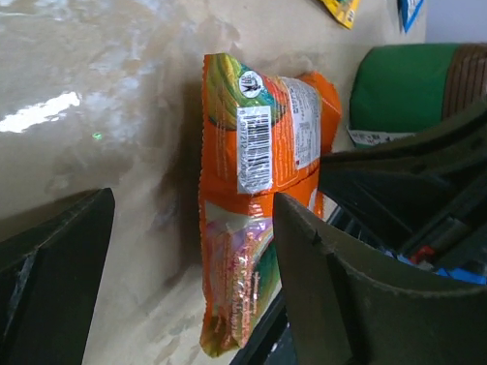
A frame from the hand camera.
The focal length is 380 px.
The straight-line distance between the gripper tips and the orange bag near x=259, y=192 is 2.9 centimeters.
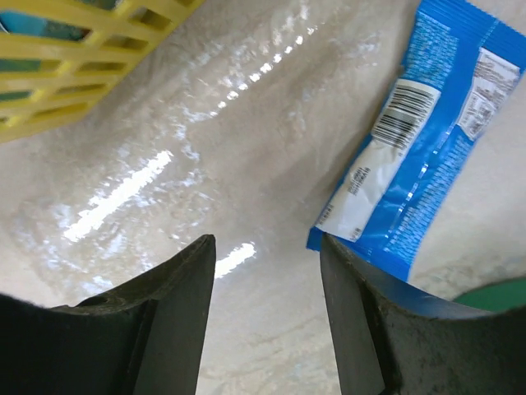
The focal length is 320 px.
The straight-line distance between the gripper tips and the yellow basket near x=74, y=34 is 10.5 centimeters.
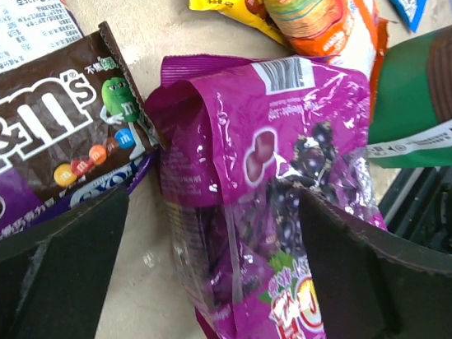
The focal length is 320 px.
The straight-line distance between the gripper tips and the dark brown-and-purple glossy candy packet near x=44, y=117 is 7.7 centimeters.
